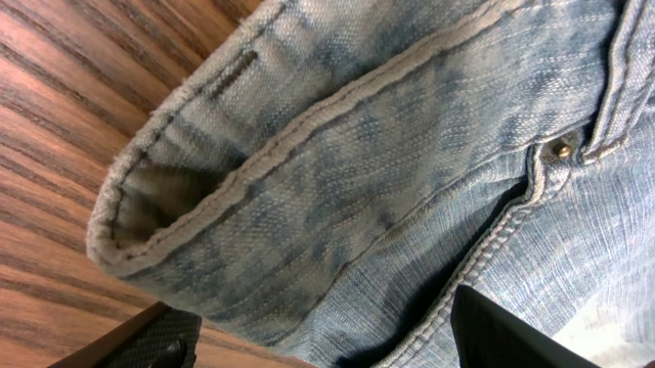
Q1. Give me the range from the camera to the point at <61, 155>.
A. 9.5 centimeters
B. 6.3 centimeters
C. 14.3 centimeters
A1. B. 6.3 centimeters

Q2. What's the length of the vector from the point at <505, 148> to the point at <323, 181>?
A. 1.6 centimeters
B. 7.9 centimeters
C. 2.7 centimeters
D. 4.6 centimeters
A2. D. 4.6 centimeters

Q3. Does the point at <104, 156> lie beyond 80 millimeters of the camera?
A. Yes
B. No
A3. B. No

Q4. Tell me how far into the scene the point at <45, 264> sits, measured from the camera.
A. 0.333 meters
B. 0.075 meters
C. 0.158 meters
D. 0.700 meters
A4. B. 0.075 meters

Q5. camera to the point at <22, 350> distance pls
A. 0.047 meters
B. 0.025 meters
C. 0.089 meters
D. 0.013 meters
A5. C. 0.089 meters

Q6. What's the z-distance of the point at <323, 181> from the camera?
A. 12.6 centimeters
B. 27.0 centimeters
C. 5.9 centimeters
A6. C. 5.9 centimeters

